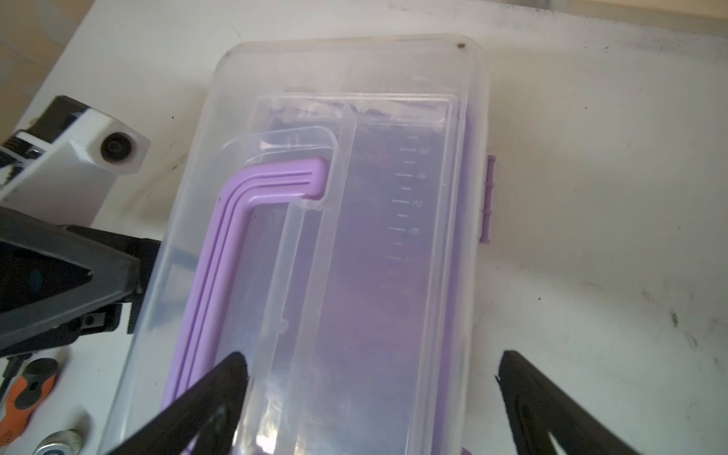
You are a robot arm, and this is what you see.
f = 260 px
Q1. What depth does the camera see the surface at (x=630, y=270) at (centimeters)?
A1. 18.4 cm.

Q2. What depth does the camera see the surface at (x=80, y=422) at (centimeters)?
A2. 24.9 cm.

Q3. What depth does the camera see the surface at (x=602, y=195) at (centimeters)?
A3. 19.8 cm.

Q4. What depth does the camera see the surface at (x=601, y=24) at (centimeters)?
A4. 22.9 cm.

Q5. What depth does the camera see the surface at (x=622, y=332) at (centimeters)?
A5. 17.7 cm.

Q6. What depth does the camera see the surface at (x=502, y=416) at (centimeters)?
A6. 18.1 cm.

